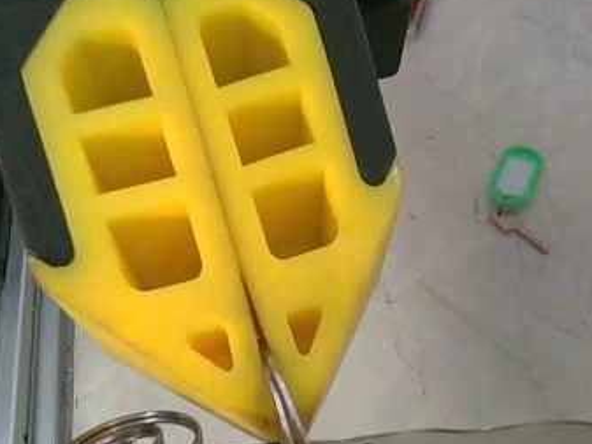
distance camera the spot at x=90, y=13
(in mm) 93 mm
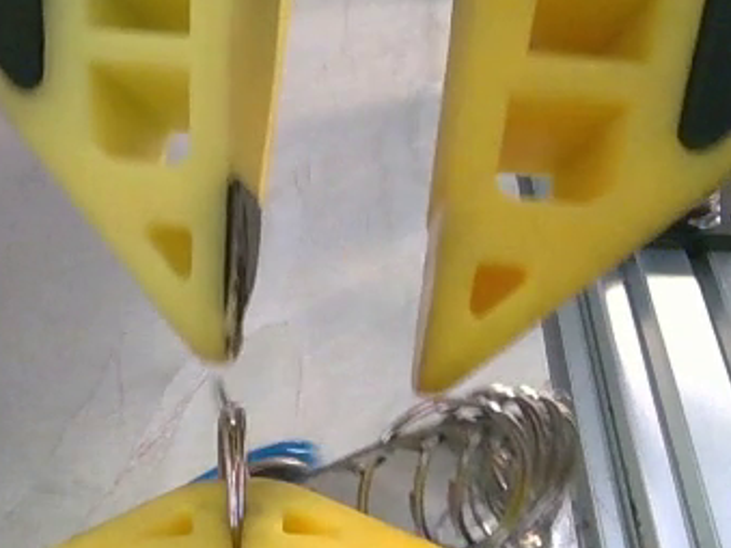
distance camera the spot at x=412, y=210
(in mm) 373 mm
